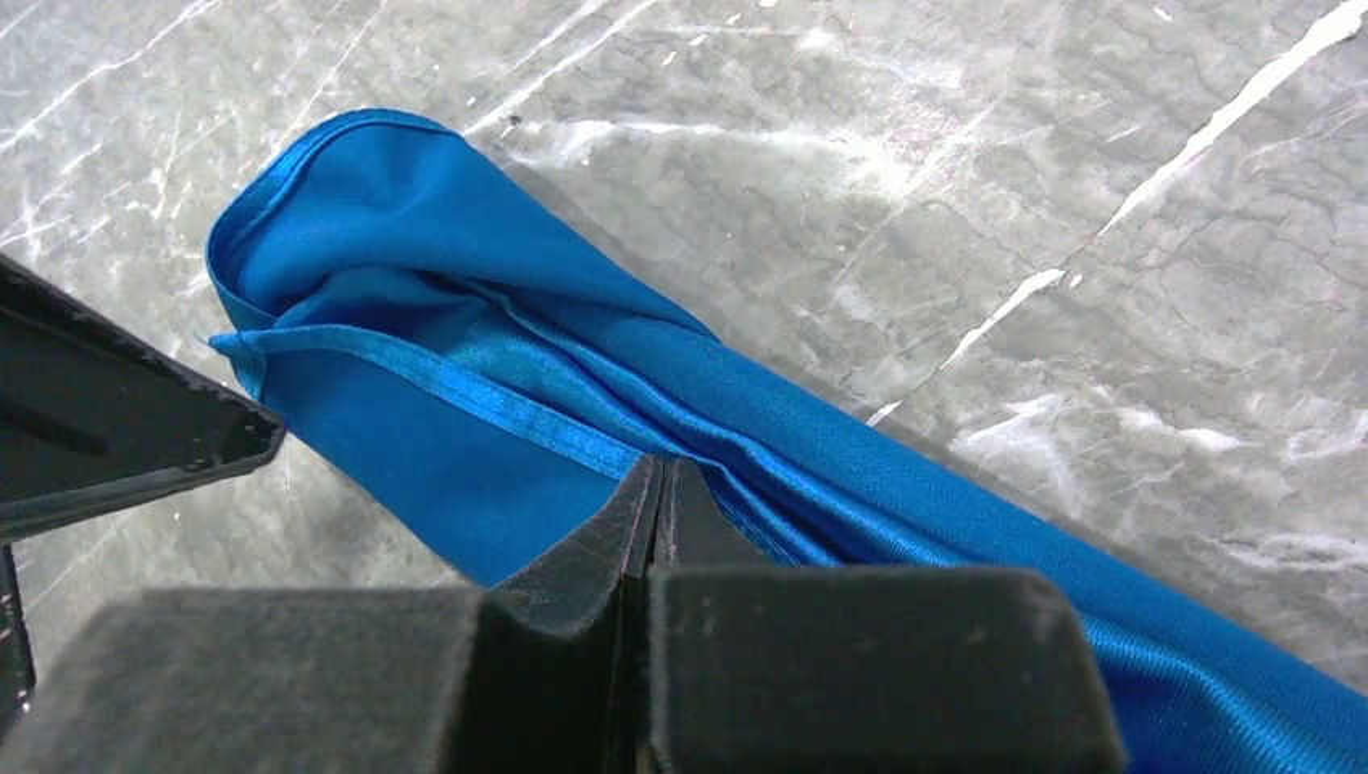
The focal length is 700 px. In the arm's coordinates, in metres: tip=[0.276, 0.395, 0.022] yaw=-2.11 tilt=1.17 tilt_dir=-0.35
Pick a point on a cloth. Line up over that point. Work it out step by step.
Cloth: pixel (463, 355)
Going straight down, the gripper lands at: (692, 478)
Error right in the picture ≈ -0.056 m
Error up in the picture ≈ 0.032 m
Picture right, in the arm's axes = (cos(yaw), sin(yaw)) = (cos(-2.11), sin(-2.11)) = (-0.513, -0.858)
Picture up, in the arm's axes = (-sin(yaw), cos(yaw)) = (0.858, -0.513)
Move = error right × picture right + error up × picture up = -0.056 × (-0.513, -0.858) + 0.032 × (0.858, -0.513) = (0.056, 0.032) m
Goal = tip + move = (0.276, 0.395) + (0.056, 0.032) = (0.332, 0.427) m
Length of the move = √(0.056² + 0.032²) = 0.064 m
Lined up before moving (within 0.02 m)? 0.064 ≥ 0.02, so no
